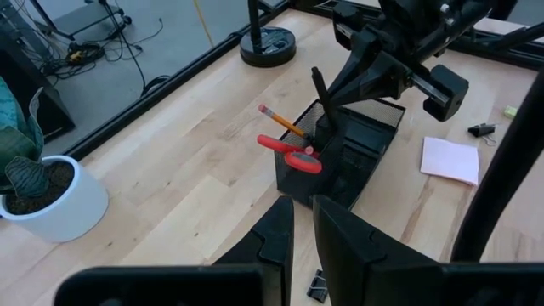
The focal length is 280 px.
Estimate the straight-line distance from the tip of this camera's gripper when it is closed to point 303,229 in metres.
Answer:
0.271

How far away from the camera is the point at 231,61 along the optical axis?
622 millimetres

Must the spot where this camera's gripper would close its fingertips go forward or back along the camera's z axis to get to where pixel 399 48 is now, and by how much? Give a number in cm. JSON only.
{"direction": "forward", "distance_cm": 17.7}

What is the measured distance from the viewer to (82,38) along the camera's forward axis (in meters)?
2.428

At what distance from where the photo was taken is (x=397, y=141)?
1.474 ft

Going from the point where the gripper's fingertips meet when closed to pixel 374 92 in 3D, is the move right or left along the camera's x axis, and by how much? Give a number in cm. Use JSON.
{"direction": "right", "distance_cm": 10.3}

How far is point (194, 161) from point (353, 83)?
0.915 ft

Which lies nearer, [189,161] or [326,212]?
[326,212]

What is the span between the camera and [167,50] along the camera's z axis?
7.541 ft

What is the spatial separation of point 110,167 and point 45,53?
250.1 cm

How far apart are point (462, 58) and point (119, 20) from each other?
292.0 centimetres

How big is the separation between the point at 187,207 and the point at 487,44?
657 mm

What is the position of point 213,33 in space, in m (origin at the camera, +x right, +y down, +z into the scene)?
(-0.536, -1.084, 2.431)

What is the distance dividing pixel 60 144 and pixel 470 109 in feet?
6.766

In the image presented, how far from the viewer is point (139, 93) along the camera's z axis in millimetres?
1944

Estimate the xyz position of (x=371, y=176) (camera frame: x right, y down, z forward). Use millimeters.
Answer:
(144, 30, 407)

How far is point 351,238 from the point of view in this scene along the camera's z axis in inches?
2.72

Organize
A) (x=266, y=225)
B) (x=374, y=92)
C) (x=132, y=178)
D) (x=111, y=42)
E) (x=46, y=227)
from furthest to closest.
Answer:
(x=111, y=42) > (x=132, y=178) > (x=46, y=227) > (x=374, y=92) > (x=266, y=225)

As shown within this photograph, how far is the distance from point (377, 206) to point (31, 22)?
2982 millimetres

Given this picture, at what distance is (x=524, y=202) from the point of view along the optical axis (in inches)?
14.50

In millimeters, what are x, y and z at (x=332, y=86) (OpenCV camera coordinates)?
(66, -78, 309)

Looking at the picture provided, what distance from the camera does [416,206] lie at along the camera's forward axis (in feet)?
1.236

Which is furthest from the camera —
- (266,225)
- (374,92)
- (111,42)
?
(111,42)

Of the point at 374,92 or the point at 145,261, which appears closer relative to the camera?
the point at 374,92

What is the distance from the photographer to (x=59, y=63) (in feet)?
7.278

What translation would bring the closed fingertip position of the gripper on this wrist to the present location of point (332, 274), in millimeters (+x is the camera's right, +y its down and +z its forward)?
(7, 16, -28)
